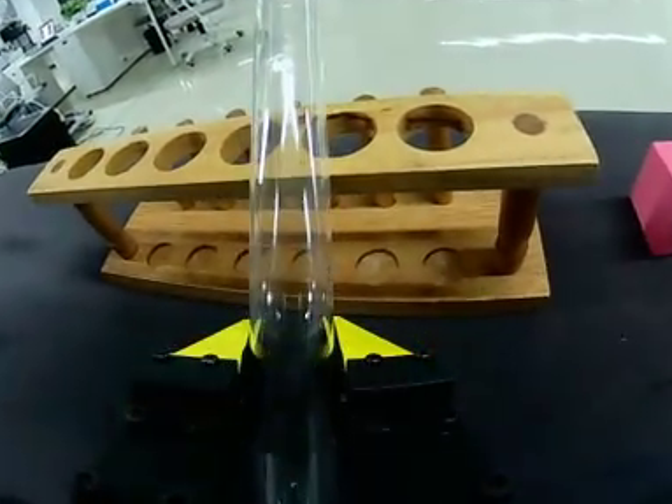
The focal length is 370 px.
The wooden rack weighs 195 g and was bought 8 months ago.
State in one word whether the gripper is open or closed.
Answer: Closed
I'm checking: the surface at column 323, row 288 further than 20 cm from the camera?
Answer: No.
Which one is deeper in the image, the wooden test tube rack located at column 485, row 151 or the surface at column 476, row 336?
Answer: The surface at column 476, row 336.
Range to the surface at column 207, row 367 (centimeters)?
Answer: Approximately 7.8 cm.
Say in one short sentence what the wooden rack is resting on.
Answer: The wooden rack is on a black table surface.
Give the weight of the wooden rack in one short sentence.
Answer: The wooden rack weighs 195 g.
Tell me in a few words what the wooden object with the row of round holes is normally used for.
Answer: Holding test tubes upright
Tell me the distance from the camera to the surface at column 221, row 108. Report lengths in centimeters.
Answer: Approximately 197.4 cm.
